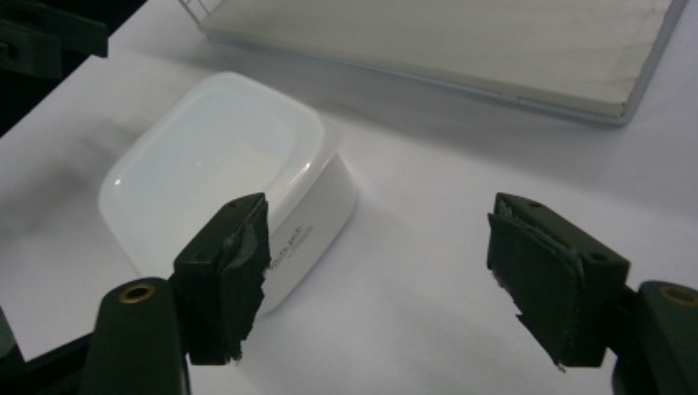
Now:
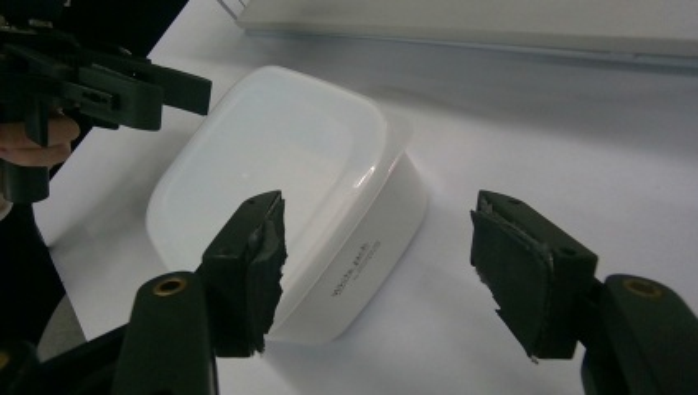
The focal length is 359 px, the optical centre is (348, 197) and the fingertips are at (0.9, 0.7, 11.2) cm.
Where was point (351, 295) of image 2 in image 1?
[285, 271]
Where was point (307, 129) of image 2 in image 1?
[256, 129]
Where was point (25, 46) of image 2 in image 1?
out of view
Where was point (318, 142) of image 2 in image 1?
[265, 141]
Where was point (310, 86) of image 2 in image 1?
[263, 93]
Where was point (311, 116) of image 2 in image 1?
[262, 118]
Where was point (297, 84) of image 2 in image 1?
[251, 91]
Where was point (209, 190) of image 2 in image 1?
[164, 175]
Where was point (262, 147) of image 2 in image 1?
[216, 141]
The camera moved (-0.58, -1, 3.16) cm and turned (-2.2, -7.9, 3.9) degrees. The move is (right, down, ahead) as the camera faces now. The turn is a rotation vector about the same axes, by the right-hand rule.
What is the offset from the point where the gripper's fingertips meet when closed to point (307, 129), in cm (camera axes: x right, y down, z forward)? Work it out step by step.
In image 1: (256, 129)
Lens distortion: small
With the camera's turn undone = (256, 129) rotated by (2.2, 7.9, -3.9) degrees = (302, 121)
Shift in y = 121 − 129 = -8 px, too small to triangulate
Depth ≈ 16.2 cm
Right of the camera = (x − centre x) × depth / focal length = (307 − 348) × 16.2 / 359 = -1.9 cm
Down from the camera = (y − centre y) × depth / focal length = (129 − 197) × 16.2 / 359 = -3.1 cm
From the fingertips = (right, down, depth) − fingertips = (-1.9, -3.1, 16.2) − (0.9, 0.7, 11.2) = (-2.8, -3.8, 5.0) cm
If I closed now, would that point be between the fingertips? no
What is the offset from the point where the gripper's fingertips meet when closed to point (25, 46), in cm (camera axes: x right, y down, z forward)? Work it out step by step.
In image 1: out of view, so can't triangulate
Depth ≈ 20.1 cm
Right of the camera = (x − centre x) × depth / focal length = (25 − 348) × 20.1 / 359 = -18.1 cm
Down from the camera = (y − centre y) × depth / focal length = (46 − 197) × 20.1 / 359 = -8.5 cm
From the fingertips = (right, down, depth) − fingertips = (-18.1, -8.5, 20.1) − (0.9, 0.7, 11.2) = (-19.0, -9.2, 8.9) cm
If I closed now, would that point be between the fingertips? no
